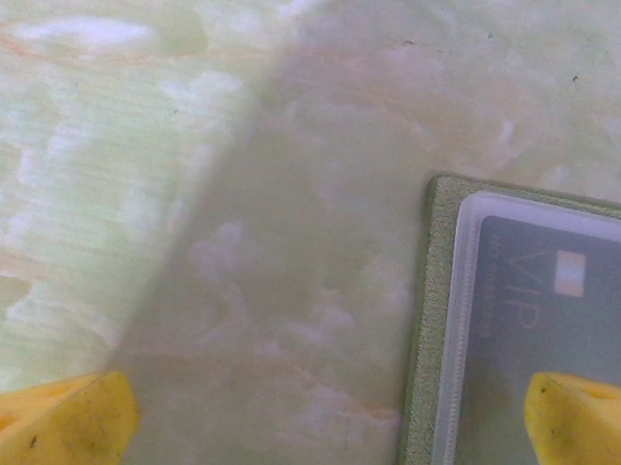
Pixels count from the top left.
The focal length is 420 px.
- Need depth of the dark VIP card located at column 575, row 301 from the camera. I need it in meters. Number only.
= 0.110
- How far apart, point to point, are the dark VIP card located at column 575, row 301 and the spot at pixel column 192, row 134 in meters? Number only.
= 0.109
- Report the depth value at the spot at pixel column 208, row 330. I need it in meters. Number only.
= 0.098
- I'd like to know the distance between the spot at pixel column 22, row 354 and the spot at pixel column 316, row 364. I need it in meters. Number only.
= 0.066
- The spot at pixel column 369, row 60 — depth in meters? Number only.
= 0.112
- i need the depth for the spot at pixel column 119, row 31
I need it in meters. Number only.
= 0.104
- How far do you reckon the spot at pixel column 369, row 60 is from the spot at pixel column 90, row 304 in meters? Number only.
= 0.093
- Where along the depth axis is the spot at pixel column 22, row 354, counting from the camera in meters? Number only.
= 0.093
